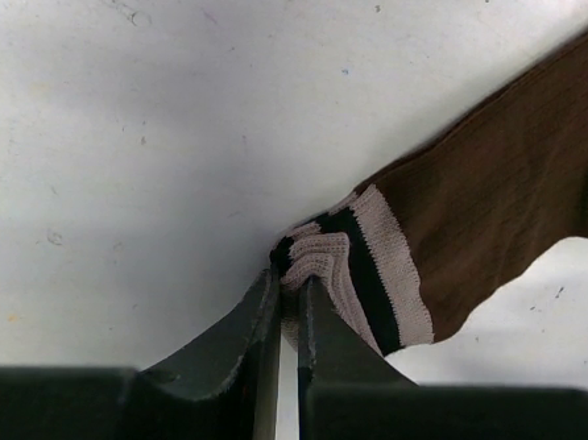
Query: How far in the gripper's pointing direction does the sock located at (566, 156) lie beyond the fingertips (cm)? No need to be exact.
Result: The sock located at (566, 156) is 5 centimetres ahead.
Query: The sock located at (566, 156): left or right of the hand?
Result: Easy: right.
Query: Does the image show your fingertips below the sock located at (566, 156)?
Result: Yes.
